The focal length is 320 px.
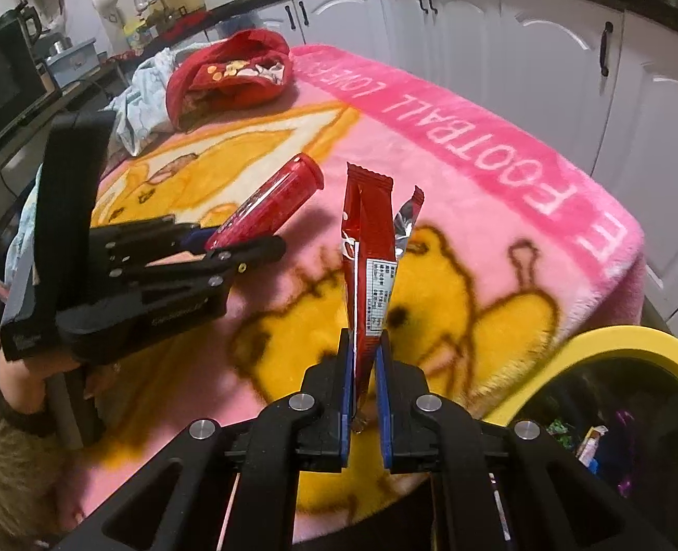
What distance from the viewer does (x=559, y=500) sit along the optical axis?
0.134ft

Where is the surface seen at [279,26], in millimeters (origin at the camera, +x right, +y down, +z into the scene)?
(-294, -1111, 1100)

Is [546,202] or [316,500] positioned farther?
[546,202]

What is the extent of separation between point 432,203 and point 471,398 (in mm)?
142

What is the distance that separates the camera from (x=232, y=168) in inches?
12.85

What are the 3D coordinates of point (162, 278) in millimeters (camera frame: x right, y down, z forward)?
(-89, 2, 143)

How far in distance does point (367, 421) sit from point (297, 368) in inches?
1.98

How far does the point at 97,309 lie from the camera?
0.353 feet

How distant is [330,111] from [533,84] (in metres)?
0.67

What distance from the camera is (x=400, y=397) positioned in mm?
84

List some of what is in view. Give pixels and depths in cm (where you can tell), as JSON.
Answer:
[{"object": "red embroidered cloth", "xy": [230, 75], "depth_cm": 35.4}, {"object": "yellow-rimmed bin", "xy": [676, 345]}, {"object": "torn red snack wrapper", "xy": [369, 240], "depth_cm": 11.2}]

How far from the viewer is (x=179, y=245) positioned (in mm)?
193

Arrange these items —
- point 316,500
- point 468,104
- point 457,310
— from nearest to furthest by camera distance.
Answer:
point 316,500
point 457,310
point 468,104

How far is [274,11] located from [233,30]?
7.97 inches

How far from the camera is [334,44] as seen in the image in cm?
123.0

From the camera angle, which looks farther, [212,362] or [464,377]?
[212,362]

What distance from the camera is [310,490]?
0.14m

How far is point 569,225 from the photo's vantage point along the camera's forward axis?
184mm
